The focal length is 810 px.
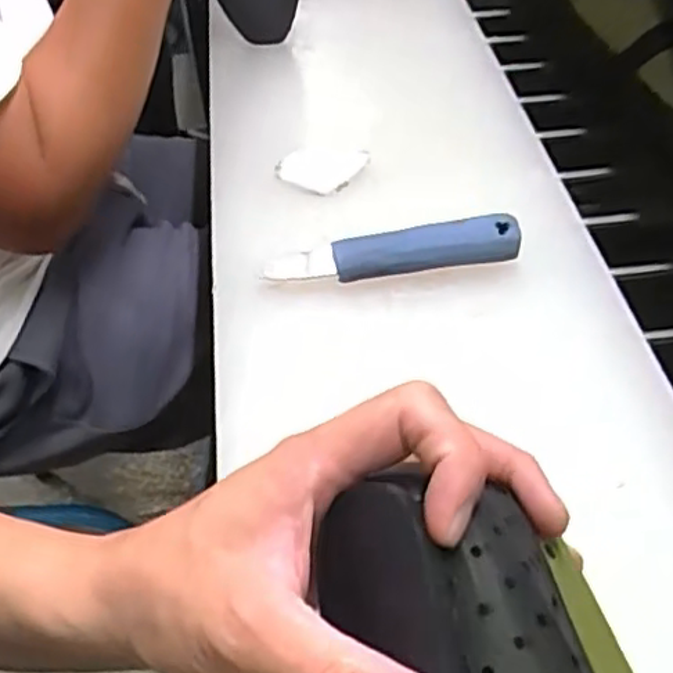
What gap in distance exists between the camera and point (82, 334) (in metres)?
0.628

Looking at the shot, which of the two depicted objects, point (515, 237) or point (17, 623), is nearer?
point (17, 623)

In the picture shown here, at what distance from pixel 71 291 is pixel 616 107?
1.585ft

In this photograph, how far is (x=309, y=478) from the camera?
271 millimetres

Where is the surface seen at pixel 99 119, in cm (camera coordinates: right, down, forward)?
(-14.3, -13.0, 49.8)

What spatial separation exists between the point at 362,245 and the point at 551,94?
0.363 m

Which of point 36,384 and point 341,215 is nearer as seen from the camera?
point 341,215

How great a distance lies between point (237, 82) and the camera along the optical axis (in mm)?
807

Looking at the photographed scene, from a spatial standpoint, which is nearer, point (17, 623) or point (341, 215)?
point (17, 623)

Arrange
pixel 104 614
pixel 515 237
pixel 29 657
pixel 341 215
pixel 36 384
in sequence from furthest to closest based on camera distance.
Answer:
pixel 36 384, pixel 341 215, pixel 515 237, pixel 29 657, pixel 104 614

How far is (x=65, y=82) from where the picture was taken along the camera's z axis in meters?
0.508

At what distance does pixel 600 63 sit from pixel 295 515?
61.2cm

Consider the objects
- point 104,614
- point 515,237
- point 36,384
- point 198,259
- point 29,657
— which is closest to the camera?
point 104,614

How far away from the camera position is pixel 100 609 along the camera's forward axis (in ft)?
0.897

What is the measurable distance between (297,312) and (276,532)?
25.9cm

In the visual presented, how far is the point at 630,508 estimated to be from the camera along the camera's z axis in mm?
389

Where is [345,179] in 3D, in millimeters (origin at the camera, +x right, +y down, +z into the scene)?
(6, -110, 574)

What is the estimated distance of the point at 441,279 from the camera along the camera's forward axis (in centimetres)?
50.1

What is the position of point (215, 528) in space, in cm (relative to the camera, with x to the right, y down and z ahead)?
(-4.0, 6.3, 26.8)

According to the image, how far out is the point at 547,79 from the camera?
80.7cm

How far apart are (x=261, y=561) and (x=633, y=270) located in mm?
419

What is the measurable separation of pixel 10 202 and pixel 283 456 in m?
0.342

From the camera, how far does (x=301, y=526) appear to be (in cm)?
26.8
